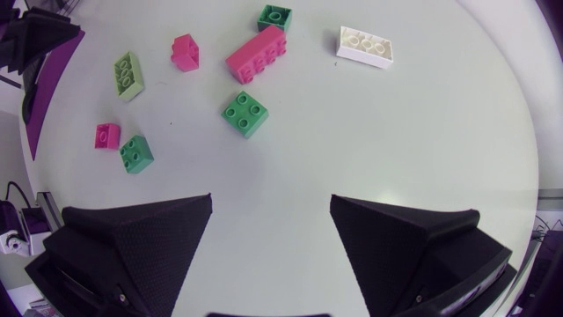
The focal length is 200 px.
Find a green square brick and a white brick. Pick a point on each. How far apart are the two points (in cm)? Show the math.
Green square brick: pixel (244, 114), depth ≈ 17.7 cm
White brick: pixel (364, 46), depth ≈ 18.3 cm
Gap in the image plane ≈ 14.9 cm
Depth gap = 18.3 − 17.7 = 0.6 cm
Total distance = √(gap in the image plane² + depth gap²) = √(14.9² + 0.6²) = 14.9 cm
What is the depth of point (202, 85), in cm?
20.3
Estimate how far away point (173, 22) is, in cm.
21.8
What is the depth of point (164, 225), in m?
0.064
